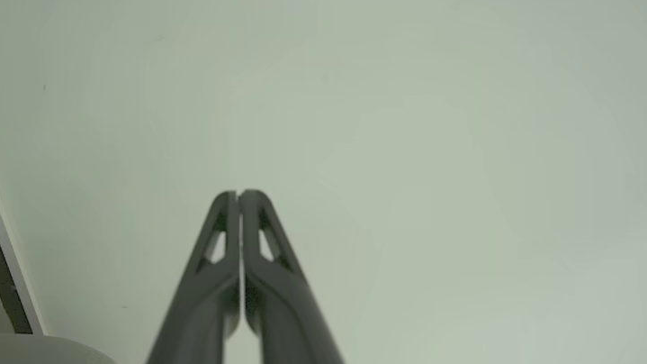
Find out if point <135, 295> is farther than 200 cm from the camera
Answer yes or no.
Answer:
no
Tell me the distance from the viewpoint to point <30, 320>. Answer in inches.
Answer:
31.7 in
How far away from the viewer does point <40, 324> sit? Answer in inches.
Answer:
32.1 in
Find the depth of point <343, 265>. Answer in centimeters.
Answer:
83.6 cm
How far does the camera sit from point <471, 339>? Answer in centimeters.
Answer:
98.3 cm
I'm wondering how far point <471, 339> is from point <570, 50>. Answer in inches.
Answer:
23.4 in
